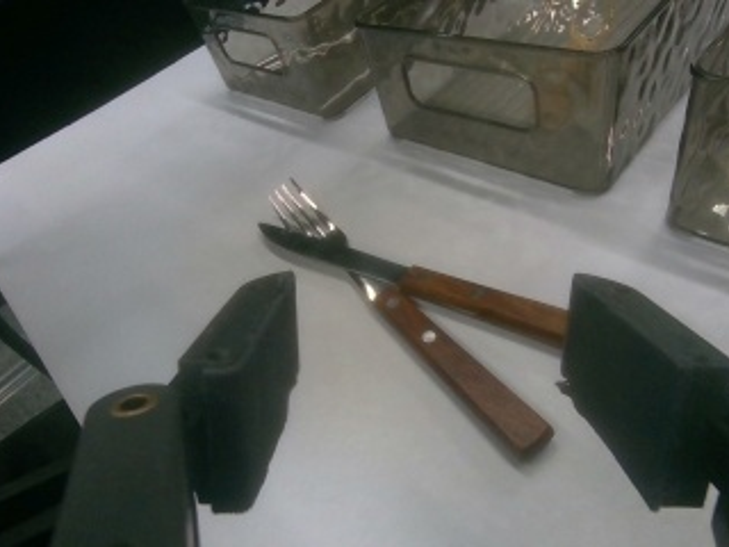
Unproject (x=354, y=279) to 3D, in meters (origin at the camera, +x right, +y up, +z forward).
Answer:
(-0.005, -0.003, 0.251)

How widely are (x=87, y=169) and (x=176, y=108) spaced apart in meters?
0.10

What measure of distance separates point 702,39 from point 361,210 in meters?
0.21

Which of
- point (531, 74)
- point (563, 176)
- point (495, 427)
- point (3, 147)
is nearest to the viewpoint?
point (495, 427)

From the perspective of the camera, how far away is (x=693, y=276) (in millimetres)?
202

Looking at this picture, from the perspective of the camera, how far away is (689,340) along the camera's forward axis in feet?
0.23

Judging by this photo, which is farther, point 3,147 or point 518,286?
point 3,147

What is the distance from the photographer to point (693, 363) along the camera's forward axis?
0.06 metres

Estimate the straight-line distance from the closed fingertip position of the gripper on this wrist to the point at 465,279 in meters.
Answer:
0.13

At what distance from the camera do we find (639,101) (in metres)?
0.23

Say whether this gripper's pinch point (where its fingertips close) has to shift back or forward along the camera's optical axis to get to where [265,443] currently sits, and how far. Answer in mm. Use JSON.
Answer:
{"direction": "back", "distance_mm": 35}

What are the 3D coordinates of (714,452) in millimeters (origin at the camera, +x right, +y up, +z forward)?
(48, -25, 66)

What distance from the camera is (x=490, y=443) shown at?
0.18 meters

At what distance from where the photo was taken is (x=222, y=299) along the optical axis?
0.895 feet

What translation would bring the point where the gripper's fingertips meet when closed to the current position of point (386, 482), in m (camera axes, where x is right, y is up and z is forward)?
(-0.006, -0.070, 0.070)

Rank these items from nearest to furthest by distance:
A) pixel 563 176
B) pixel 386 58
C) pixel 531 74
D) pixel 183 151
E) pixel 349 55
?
1. pixel 531 74
2. pixel 563 176
3. pixel 386 58
4. pixel 349 55
5. pixel 183 151

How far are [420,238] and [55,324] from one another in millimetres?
220

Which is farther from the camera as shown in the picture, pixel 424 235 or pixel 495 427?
pixel 424 235

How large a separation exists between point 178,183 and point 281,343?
0.32 metres

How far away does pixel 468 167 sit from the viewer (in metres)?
0.29

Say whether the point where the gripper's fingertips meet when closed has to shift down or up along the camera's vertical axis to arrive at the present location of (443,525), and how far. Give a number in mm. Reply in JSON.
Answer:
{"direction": "down", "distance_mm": 79}

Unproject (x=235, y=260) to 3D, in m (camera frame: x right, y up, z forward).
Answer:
(-0.075, 0.007, 0.292)

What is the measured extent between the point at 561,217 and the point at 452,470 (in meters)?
0.14

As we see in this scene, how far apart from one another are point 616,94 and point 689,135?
36 mm

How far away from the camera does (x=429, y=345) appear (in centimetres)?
20.4

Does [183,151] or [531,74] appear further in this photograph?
[183,151]

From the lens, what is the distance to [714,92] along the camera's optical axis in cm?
16.6
